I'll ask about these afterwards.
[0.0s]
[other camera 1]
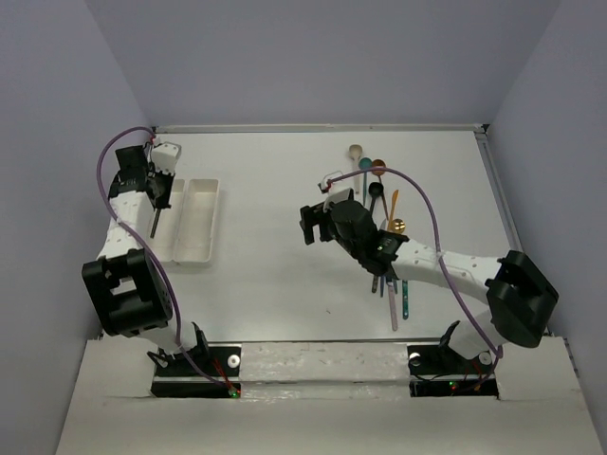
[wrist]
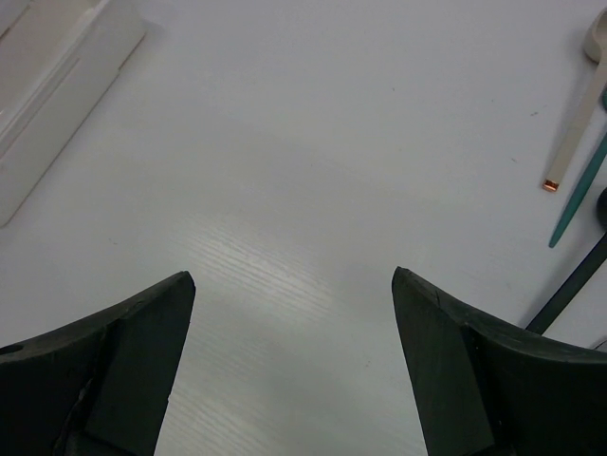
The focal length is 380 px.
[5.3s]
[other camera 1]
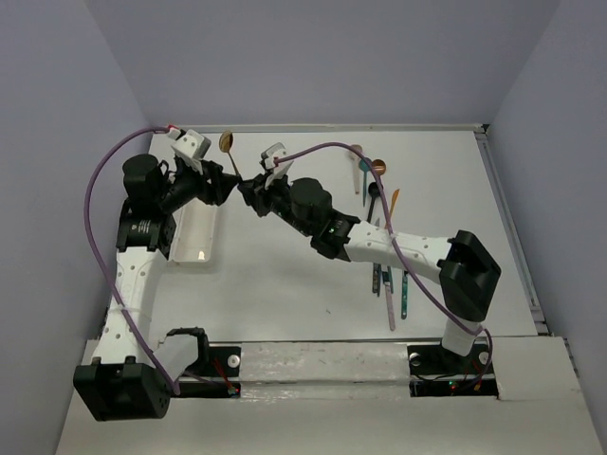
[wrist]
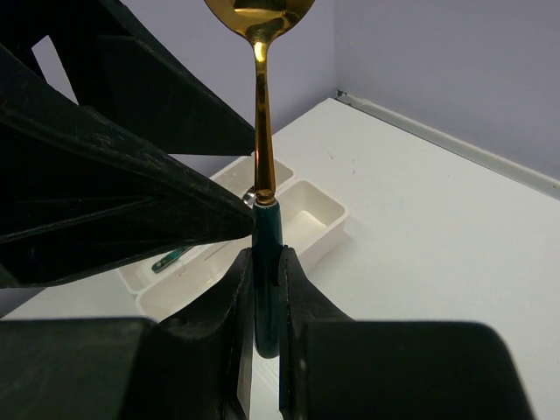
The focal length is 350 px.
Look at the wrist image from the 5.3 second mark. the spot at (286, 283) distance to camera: 10.2 cm
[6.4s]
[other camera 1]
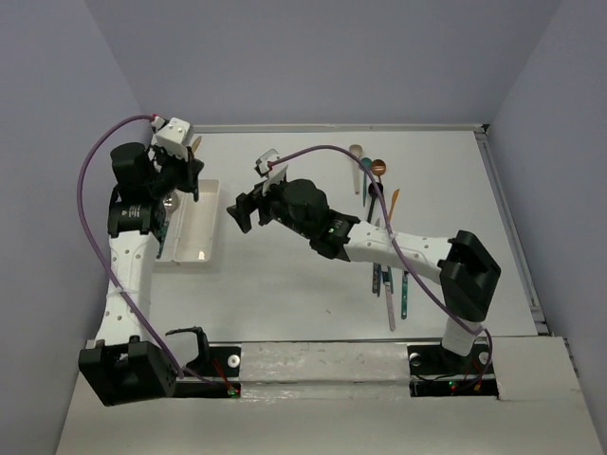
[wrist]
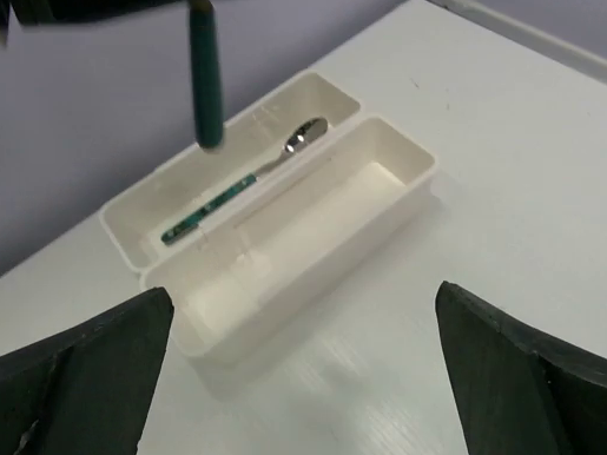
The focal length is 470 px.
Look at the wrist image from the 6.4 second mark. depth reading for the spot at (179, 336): 37.9 cm
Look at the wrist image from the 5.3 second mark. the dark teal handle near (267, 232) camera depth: 13.3 cm
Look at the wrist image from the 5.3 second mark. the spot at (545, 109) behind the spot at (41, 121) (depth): 37.6 cm
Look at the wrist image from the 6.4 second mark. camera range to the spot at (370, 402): 35.9 cm
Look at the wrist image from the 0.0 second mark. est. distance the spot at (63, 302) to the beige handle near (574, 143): 44.9 cm
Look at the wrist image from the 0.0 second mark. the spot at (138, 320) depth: 10.0 cm
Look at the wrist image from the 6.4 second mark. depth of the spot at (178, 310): 42.2 cm
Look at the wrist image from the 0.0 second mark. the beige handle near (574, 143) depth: 31.0 cm
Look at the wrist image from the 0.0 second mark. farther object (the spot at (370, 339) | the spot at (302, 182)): the spot at (302, 182)
